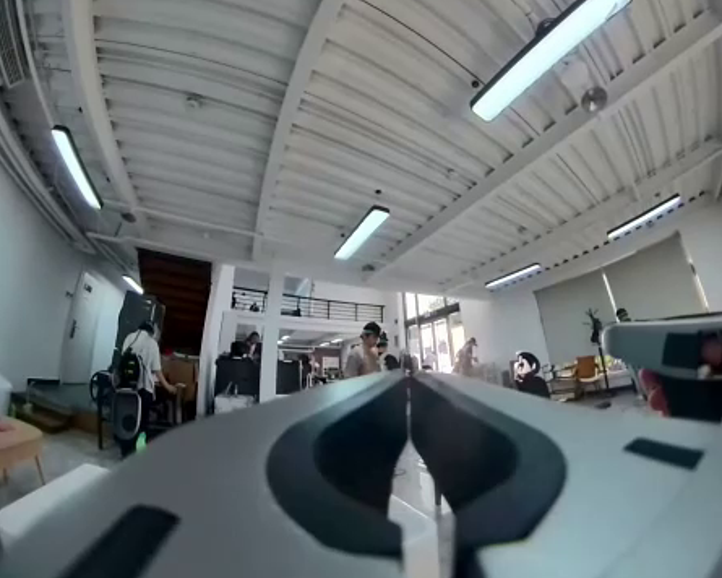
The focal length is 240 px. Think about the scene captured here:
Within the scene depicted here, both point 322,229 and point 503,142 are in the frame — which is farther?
point 322,229

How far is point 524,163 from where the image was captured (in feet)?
5.304

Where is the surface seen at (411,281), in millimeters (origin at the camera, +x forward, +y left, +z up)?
(4674, -967, 132)

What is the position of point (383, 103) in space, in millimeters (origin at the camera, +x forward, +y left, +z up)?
(1439, -115, 1318)

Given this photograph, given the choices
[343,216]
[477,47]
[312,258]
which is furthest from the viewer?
[312,258]

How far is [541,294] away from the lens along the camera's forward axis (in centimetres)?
453.5

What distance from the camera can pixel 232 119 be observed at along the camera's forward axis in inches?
61.96

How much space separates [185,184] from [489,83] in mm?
2920

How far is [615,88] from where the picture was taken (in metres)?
0.803

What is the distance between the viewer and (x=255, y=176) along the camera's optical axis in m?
2.206

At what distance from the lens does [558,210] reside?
2.462m

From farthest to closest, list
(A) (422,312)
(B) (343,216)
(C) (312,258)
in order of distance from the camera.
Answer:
(A) (422,312), (C) (312,258), (B) (343,216)

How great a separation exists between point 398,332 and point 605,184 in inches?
199.29

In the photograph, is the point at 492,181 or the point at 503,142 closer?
the point at 503,142

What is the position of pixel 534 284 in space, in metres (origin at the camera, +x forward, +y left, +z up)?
(4.437, -3.692, -0.014)

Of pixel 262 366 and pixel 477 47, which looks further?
pixel 262 366

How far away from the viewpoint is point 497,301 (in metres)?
5.113

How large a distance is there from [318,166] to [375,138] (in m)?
0.607

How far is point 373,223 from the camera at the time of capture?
7.834 feet

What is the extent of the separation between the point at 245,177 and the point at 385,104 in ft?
5.063

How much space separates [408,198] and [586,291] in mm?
4396

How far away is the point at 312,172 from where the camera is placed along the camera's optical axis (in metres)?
2.155

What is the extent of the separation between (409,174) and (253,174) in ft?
4.984
